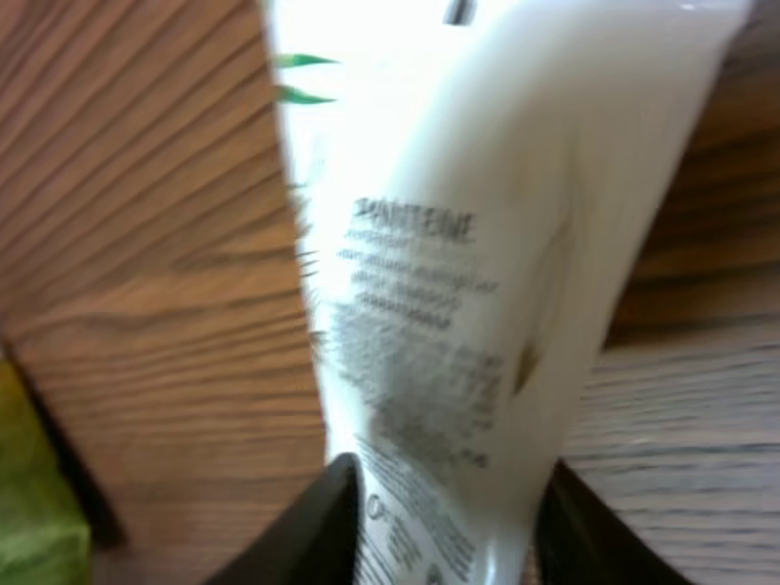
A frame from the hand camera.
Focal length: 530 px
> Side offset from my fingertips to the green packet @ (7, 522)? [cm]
15.5 centimeters to the left
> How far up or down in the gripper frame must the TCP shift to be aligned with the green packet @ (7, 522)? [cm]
8.0 centimeters down
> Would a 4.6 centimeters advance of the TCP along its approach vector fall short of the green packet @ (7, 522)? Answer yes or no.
yes
